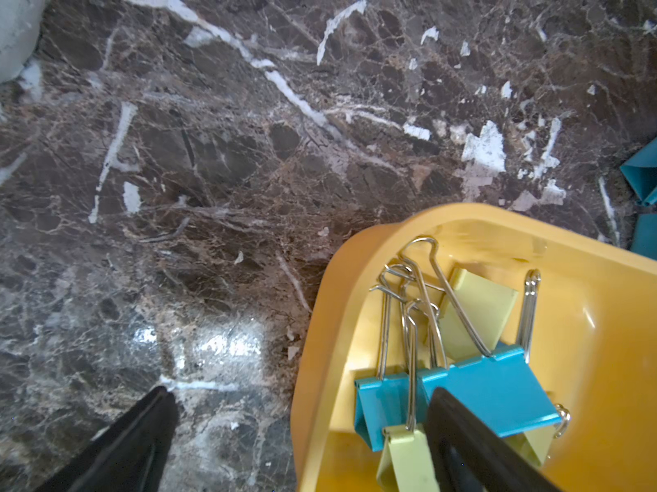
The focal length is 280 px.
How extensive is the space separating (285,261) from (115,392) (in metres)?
0.11

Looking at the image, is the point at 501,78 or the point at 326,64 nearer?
the point at 326,64

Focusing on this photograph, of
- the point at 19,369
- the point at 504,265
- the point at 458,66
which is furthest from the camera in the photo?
the point at 504,265

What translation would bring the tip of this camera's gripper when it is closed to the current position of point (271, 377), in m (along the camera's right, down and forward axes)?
(-0.023, 0.020, 0.060)

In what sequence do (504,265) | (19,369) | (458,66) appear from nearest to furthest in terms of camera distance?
(19,369) < (458,66) < (504,265)

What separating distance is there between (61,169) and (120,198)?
0.085ft

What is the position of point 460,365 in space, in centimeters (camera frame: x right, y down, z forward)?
(6.7, 5.7, 14.9)

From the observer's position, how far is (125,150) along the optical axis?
0.395 ft

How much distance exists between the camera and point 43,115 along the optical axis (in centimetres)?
10.8

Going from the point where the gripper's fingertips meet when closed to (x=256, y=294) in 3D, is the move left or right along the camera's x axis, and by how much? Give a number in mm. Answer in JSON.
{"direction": "left", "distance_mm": 30}

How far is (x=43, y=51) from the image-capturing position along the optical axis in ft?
0.35

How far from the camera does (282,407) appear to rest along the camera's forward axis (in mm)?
159

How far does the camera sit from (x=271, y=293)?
0.15 m

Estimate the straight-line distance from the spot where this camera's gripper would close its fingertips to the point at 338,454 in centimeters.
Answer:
9.8

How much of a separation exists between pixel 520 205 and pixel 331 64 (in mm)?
151

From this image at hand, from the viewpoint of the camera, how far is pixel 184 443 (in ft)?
0.47

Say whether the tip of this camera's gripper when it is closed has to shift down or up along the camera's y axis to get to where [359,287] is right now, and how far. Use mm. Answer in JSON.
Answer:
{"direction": "up", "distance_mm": 37}

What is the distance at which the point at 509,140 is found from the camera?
19.0 cm

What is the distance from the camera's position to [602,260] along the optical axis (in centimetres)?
13.2

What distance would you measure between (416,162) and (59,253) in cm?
19.1

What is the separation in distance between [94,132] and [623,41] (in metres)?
0.33

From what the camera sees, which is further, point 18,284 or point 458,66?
point 458,66

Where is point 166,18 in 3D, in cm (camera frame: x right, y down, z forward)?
(-7.6, -9.9, 12.0)

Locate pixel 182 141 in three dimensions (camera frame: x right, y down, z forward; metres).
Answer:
(-0.072, -0.048, 0.128)

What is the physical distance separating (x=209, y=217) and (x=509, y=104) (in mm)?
195

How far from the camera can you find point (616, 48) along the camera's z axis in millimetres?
209
